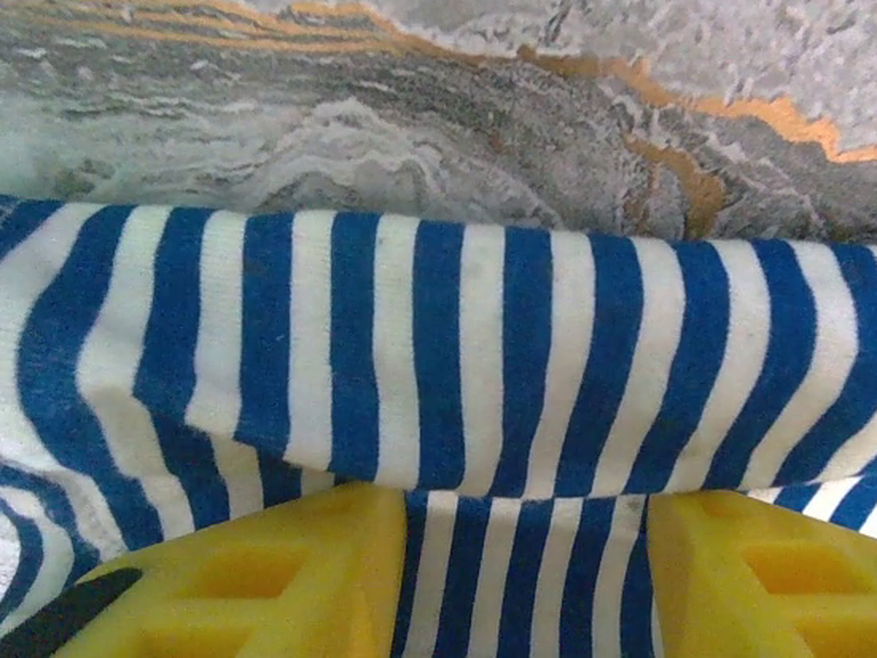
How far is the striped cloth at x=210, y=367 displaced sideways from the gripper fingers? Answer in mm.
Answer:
34 to the left
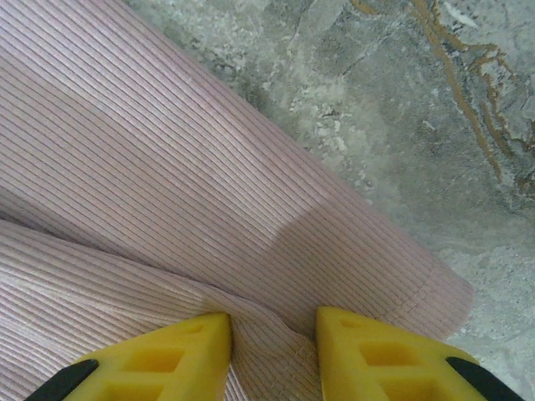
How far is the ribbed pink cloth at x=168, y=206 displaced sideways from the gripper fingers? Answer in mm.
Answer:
25 to the left
